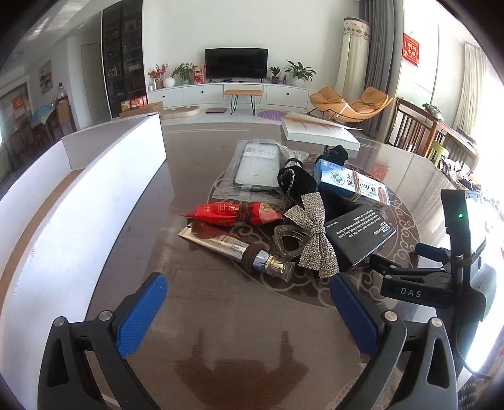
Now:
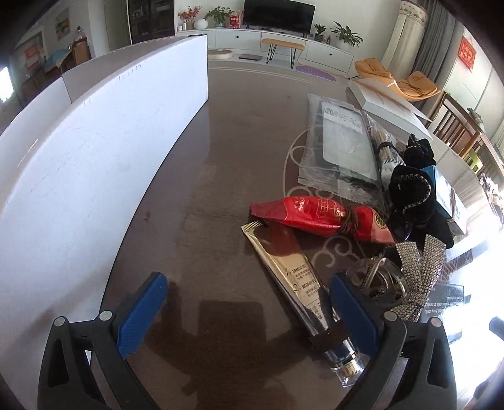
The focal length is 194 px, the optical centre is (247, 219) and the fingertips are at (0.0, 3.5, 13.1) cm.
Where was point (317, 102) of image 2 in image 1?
[243, 145]
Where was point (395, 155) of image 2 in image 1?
[295, 164]
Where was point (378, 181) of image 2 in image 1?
[280, 187]
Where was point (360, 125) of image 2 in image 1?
[275, 153]
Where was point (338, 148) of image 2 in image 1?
[249, 172]
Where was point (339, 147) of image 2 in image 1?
[250, 172]
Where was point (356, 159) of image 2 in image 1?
[263, 177]
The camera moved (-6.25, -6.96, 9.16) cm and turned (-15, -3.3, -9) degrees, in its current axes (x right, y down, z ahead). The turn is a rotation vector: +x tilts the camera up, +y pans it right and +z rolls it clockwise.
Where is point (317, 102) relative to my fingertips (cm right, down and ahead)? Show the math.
Match in image 1: (243, 145)
Lens distortion: too large to triangulate
Estimated depth ≈ 24.4 cm
Right of the camera ≈ 10.8 cm
Down from the camera ≈ -17.9 cm
From the fingertips = (right, down, depth) − fingertips = (10.8, -17.9, 24.4) − (0.0, 3.5, 13.1) = (10.8, -21.4, 11.3) cm
If I closed now, would that point be between the fingertips? no
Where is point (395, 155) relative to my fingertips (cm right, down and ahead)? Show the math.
Match in image 1: (295, 164)
Lens distortion: too large to triangulate
Estimated depth ≈ 16.5 cm
Right of the camera ≈ 17.0 cm
Down from the camera ≈ -7.3 cm
From the fingertips = (right, down, depth) − fingertips = (17.0, -7.3, 16.5) − (0.0, 3.5, 13.1) = (17.0, -10.8, 3.4) cm
If I closed now, would that point be between the fingertips? no
